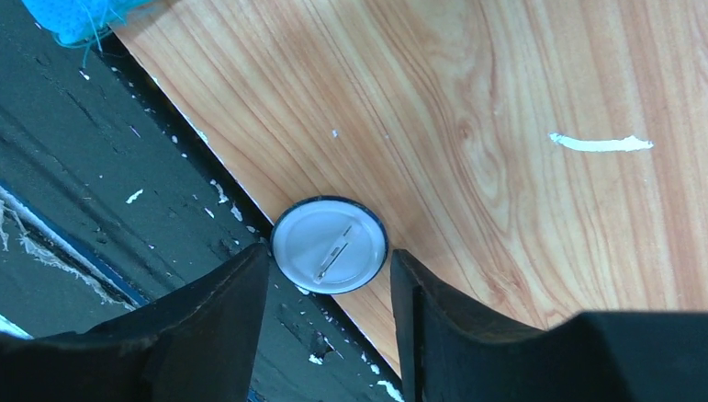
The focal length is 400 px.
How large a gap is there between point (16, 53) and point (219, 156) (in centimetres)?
6.5

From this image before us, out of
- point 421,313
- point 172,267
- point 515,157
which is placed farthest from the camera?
point 172,267

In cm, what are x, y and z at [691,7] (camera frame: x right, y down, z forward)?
(9.2, -5.3, 11.0)

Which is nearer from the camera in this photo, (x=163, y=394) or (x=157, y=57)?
(x=163, y=394)

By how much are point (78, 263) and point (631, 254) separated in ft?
0.696

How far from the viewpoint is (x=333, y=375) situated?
18.6cm

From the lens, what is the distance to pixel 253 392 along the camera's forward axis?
0.624ft

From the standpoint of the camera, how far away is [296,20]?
0.364 feet

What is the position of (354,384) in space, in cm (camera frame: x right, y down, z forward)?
(0.0, 8.9, 18.9)

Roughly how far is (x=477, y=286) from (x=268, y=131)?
0.101 metres

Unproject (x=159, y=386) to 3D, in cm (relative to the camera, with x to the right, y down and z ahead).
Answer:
(-3.0, 2.9, 6.0)

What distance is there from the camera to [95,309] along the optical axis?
15.9 centimetres

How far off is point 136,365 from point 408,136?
0.098 m

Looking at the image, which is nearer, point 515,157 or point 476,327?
point 476,327

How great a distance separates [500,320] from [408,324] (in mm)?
27

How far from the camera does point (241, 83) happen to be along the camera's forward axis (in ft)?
0.391

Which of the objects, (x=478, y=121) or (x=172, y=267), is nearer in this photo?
(x=478, y=121)

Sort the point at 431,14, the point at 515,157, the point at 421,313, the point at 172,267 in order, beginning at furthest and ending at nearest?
the point at 172,267 → the point at 515,157 → the point at 431,14 → the point at 421,313

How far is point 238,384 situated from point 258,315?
26 millimetres

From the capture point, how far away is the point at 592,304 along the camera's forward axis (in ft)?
0.534

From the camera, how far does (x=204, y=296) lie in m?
0.092

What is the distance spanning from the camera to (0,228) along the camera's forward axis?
13.9 centimetres

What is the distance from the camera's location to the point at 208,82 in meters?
0.119
